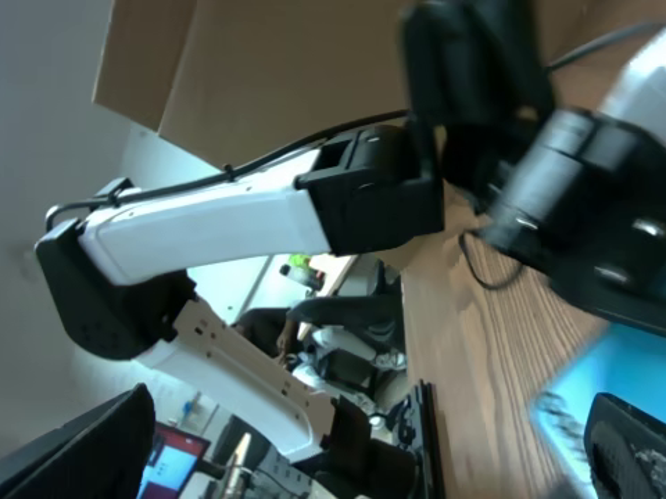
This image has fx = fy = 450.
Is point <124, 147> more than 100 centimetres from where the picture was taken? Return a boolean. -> true
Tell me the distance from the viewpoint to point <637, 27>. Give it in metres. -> 0.506 metres
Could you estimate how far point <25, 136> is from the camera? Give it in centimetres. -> 262.7 centimetres
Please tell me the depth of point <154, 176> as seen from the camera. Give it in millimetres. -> 2660 millimetres
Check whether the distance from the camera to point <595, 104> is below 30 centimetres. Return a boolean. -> false
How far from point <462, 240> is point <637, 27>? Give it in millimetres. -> 378 millimetres
